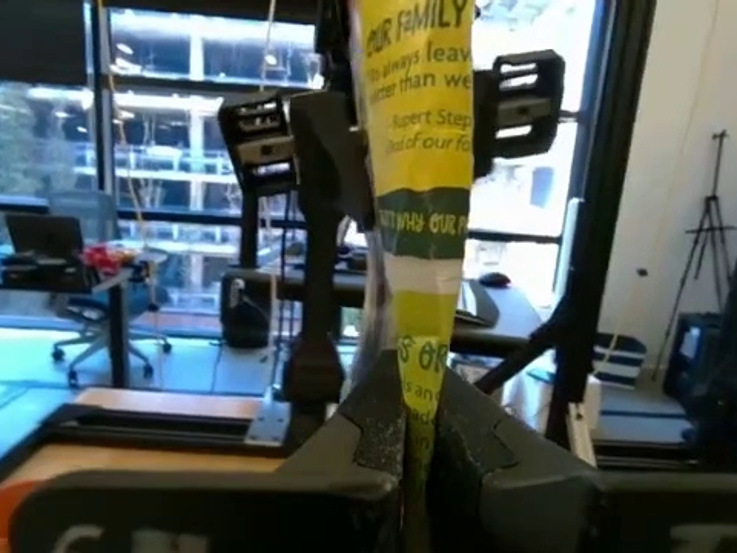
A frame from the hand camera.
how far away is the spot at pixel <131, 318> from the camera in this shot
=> About 231cm
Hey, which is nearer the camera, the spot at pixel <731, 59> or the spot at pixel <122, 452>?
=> The spot at pixel <122, 452>
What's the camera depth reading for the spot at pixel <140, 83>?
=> About 330cm
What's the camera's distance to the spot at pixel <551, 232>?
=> About 341cm
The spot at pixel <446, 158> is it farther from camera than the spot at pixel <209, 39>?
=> No
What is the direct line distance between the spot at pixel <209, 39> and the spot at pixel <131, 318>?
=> About 202cm
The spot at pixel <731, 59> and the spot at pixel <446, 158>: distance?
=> About 381cm
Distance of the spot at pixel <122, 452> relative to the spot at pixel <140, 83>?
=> About 327cm
